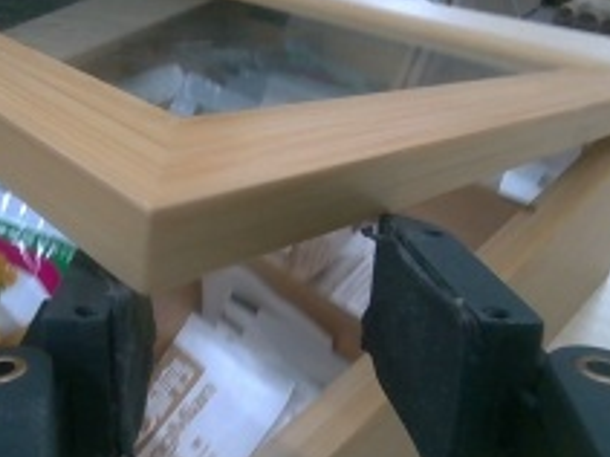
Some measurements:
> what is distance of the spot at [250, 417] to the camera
180 millimetres.
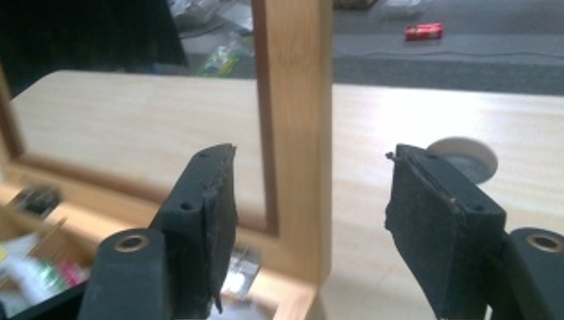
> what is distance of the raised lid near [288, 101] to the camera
129 millimetres.
